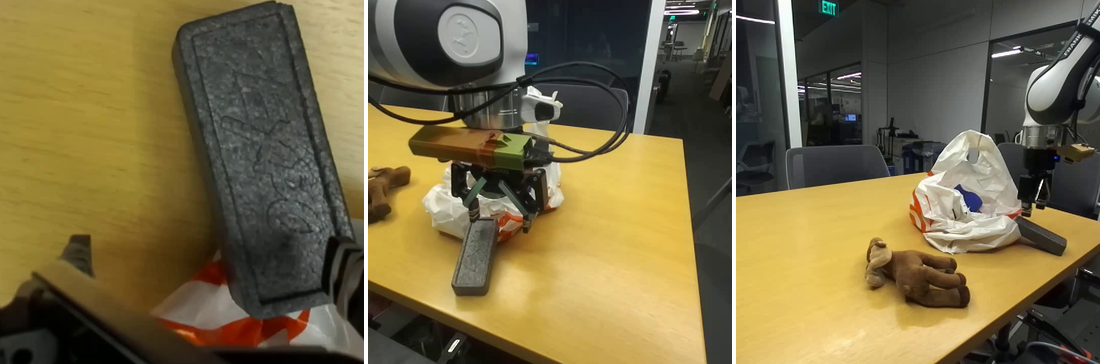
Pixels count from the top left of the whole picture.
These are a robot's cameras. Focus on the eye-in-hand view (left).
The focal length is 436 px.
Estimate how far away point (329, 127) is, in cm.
21.9
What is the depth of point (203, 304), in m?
0.196
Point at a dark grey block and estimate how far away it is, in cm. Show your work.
Pixel: (262, 146)
Edge pixels: (229, 12), (303, 309)
Apparent size = √((303 - 229)² + (309 - 12)²) = 306 px
Actual size ≈ 12.2 cm
Depth = focal length × actual size / apparent size = 436 × 12.2 / 306 = 17.4 cm
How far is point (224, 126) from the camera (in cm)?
17.2
